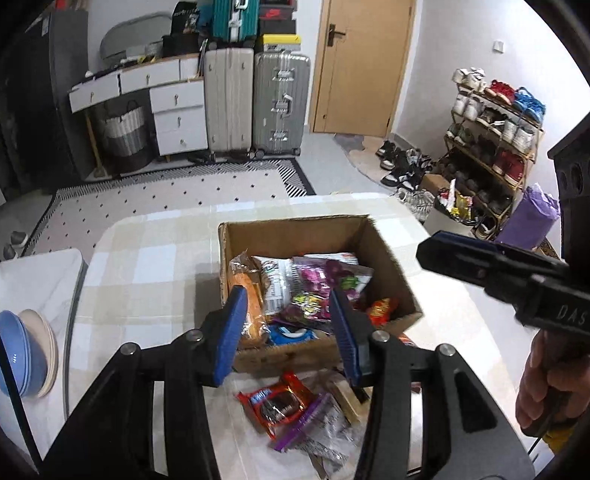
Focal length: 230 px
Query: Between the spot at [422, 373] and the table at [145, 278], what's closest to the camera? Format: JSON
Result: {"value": "spot at [422, 373]"}
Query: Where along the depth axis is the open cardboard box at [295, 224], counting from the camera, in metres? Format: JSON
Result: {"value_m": 0.30}
